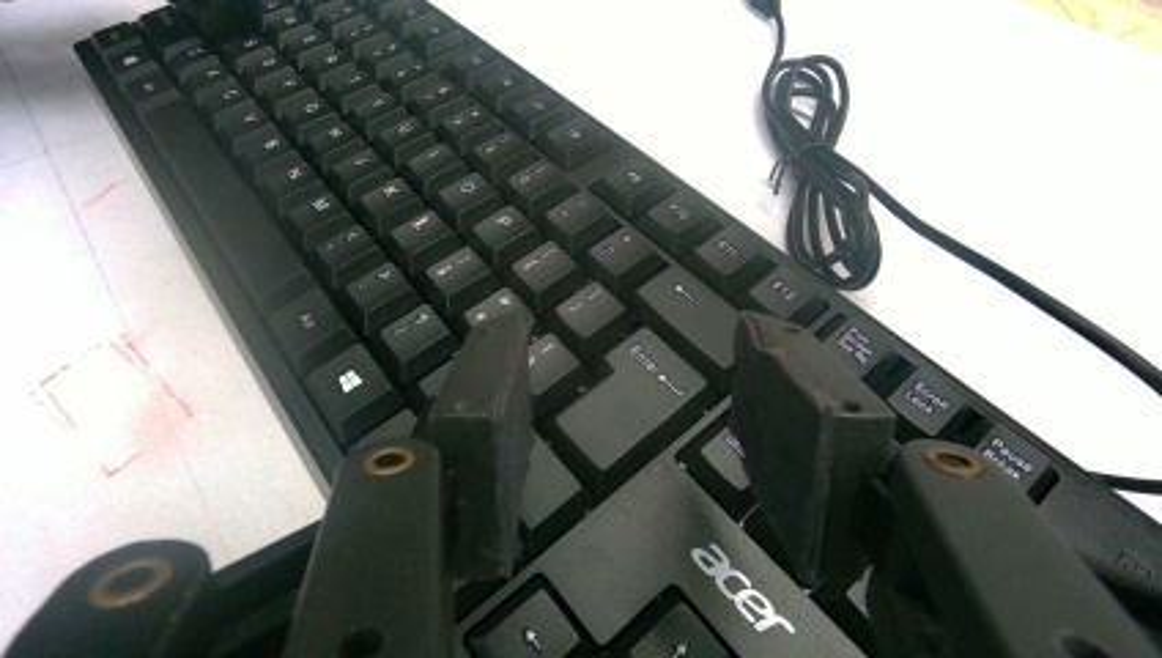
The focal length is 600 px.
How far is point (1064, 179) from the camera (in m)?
0.212
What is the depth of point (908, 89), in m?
0.244
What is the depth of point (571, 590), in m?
0.117
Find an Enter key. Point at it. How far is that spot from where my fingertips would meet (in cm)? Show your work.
Where the fingertips would meet: pixel (627, 362), depth ≈ 11.2 cm
Enter key: pixel (645, 385), depth ≈ 13.9 cm
Ahead = object depth − fingertip depth = 13.9 − 11.2 = 2.7 cm
Right of the fingertips ≈ 0.6 cm
Down from the fingertips ≈ 0.7 cm
Straight-line distance = √(ahead² + right² + down²) = √(2.7² + 0.6² + 0.7²) = 2.9 cm
